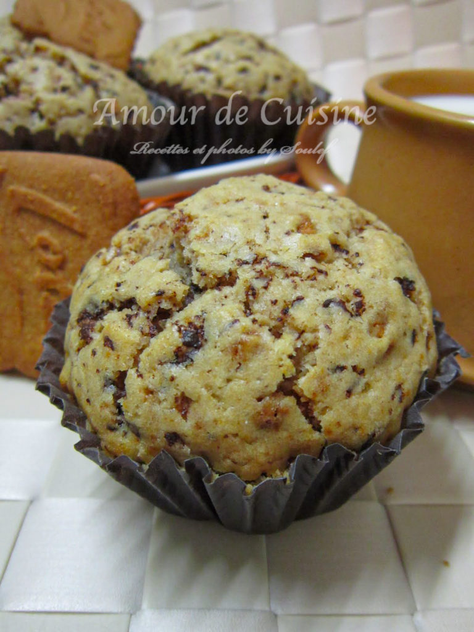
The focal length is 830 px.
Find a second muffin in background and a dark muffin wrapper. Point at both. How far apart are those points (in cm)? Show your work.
Second muffin in background: at (231, 85), depth ≈ 25.3 cm
Dark muffin wrapper: at (229, 489), depth ≈ 15.7 cm
Offset across the image ≈ 10.3 cm
Depth offset = 25.3 − 15.7 = 9.6 cm
Distance = √(offset across the image² + depth offset²) = √(10.3² + 9.6²) = 14.1 cm
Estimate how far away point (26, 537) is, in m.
0.173
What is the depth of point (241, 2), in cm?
31.8
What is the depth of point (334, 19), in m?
0.314
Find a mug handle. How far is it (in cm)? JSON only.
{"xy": [316, 138], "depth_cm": 23.1}
